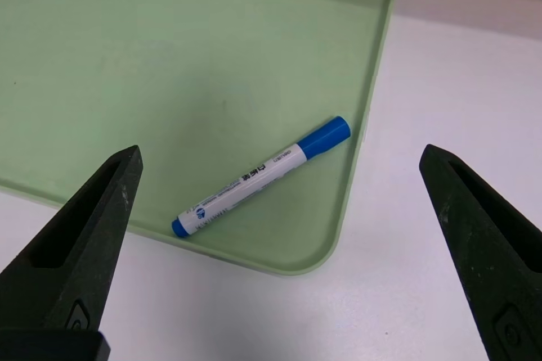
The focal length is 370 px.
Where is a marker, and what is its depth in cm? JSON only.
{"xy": [260, 176], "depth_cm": 25.8}
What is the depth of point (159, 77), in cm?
30.2
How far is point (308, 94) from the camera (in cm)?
28.6
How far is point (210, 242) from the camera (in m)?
0.27
